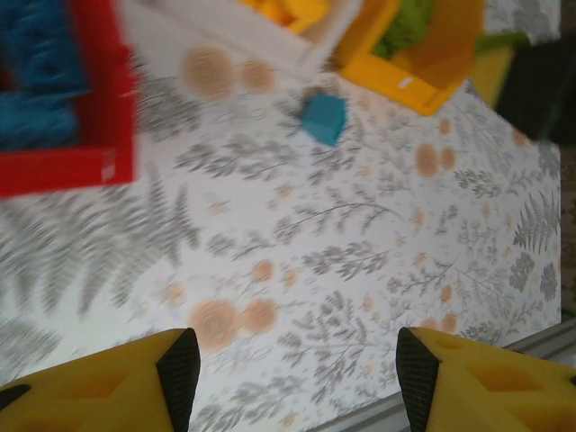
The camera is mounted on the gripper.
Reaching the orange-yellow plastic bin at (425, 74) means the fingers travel 137 mm right, 47 mm up and 322 mm forward.
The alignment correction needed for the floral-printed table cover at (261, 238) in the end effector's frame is 27 mm left and 72 mm down.
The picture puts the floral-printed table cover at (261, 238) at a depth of 292 mm.
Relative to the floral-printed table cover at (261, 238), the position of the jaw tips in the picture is lower.
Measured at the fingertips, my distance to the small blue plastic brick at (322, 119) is 234 mm.
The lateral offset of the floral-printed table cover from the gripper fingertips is 27 mm left.
